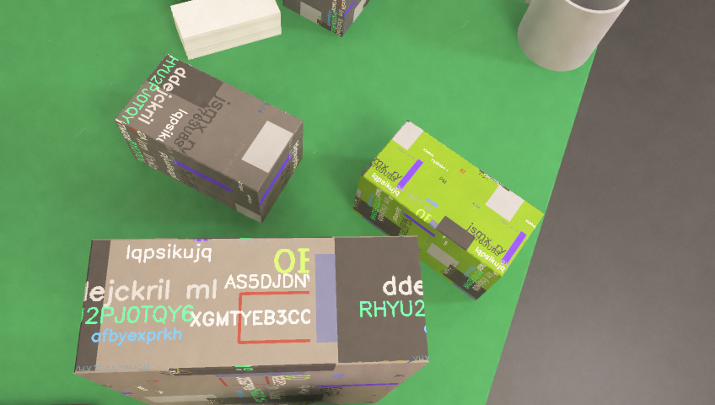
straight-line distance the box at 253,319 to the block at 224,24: 35.0 centimeters
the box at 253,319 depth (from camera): 27.5 centimeters
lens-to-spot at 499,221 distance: 44.9 centimeters
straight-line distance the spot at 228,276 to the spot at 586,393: 100.6 centimeters
